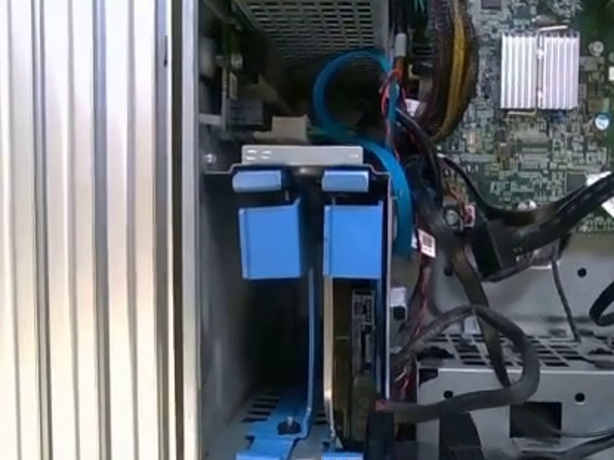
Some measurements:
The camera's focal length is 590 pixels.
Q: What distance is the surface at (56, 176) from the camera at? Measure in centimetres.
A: 39.5 centimetres
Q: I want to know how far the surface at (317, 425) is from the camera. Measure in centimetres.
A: 25.2 centimetres
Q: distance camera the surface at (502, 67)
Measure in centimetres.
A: 32.5 centimetres
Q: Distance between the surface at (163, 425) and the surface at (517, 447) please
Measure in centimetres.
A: 23.4 centimetres
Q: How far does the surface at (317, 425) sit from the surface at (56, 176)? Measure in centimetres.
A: 24.8 centimetres
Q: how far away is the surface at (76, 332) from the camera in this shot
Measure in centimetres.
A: 39.5 centimetres
